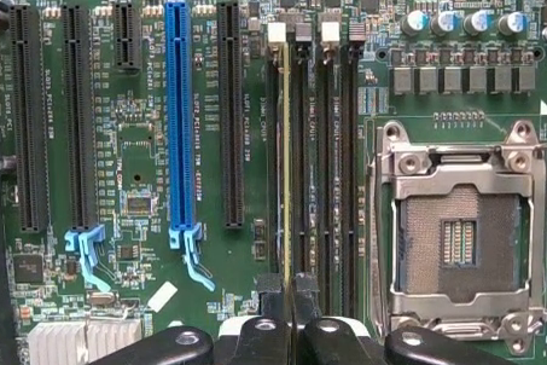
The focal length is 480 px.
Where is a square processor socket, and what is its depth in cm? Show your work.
Position in the image: (459, 220)
Opposite edges: (371, 238), (542, 238)
Apparent size = 542 − 371 = 171 px
True size ≈ 7.5 cm
Depth = focal length × true size / apparent size = 480 × 7.5 / 171 = 21.1 cm
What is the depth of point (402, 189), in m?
0.197
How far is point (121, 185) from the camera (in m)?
0.199
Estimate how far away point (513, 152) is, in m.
0.198
